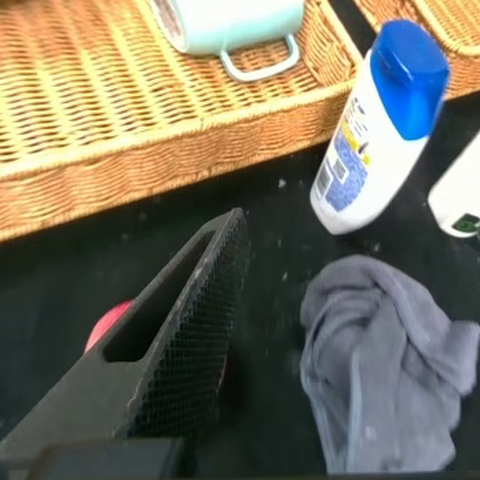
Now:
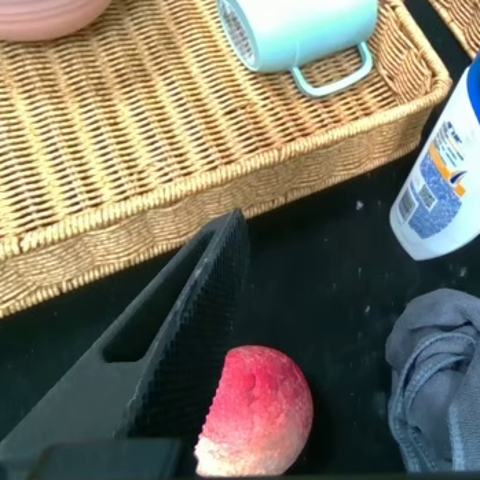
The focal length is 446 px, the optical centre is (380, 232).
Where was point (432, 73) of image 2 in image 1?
[351, 64]
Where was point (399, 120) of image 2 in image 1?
[319, 103]
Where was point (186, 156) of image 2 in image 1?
[110, 126]
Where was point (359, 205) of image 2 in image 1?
[281, 183]
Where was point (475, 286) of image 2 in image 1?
[385, 256]
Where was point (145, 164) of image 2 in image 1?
[65, 130]
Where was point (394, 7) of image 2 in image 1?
[318, 3]
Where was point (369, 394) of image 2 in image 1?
[284, 355]
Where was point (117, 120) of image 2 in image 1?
[37, 88]
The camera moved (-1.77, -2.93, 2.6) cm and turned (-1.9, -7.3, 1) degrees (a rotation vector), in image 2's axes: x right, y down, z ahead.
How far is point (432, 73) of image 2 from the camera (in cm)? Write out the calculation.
Same point in image 1: (351, 64)
Lens distortion: small
Without the rotation = (351, 64) rotated by (1.9, 7.3, -1) degrees = (405, 47)
Shift in x = 405 - 432 = -27 px
Pixels from centre = 405 - 380 = 25 px
Depth = (focal length * move right - pixels from centre * move ahead) / shift = (446 * (-1.77) - 25 * 2.6) / (-27) = (-789.42 - 65) / (-27) = -854.42 / (-27) = 31.6 cm
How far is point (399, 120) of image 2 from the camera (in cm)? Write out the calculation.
Same point in image 1: (319, 103)
Lens distortion: small
Without the rotation = (319, 103) rotated by (1.9, 7.3, -1) degrees = (374, 89)
Shift in y = 89 - 120 = -31 px
Pixels from centre = 89 - 232 = -143 px
Depth = (focal length * move down - pixels from centre * move ahead) / shift = (446 * (-2.93) - (-143) * 2.6) / (-31) = (-1306.78 - (-371.8)) / (-31) = -934.98 / (-31) = 30.2 cm
